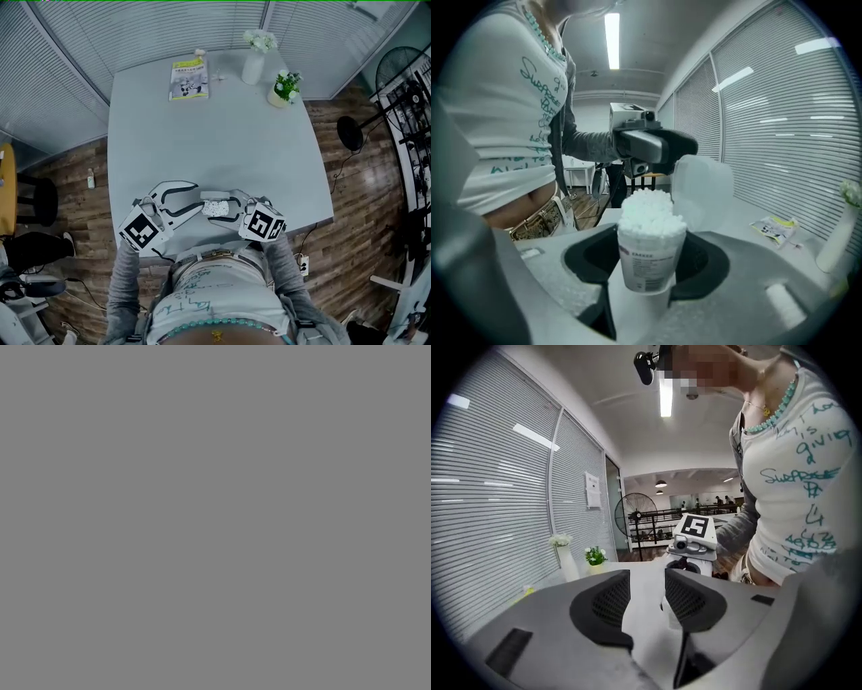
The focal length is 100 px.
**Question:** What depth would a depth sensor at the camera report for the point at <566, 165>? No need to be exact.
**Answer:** 2.6 m.

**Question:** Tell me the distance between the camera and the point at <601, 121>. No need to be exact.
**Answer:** I'd say 2.9 m.

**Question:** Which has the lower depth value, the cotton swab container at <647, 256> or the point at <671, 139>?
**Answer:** Pretty sure it's the cotton swab container at <647, 256>.

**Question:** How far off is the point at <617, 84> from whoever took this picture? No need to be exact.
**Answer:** Around 2.6 m.

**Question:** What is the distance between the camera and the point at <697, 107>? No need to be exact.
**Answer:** Looks like 1.2 m.

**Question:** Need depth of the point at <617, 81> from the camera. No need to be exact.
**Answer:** 2.5 m from the camera.

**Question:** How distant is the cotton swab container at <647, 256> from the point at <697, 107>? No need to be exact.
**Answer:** I'd say 1.6 m.

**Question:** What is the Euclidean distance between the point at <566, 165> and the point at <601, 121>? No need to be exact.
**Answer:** Somewhere around 1.8 m.

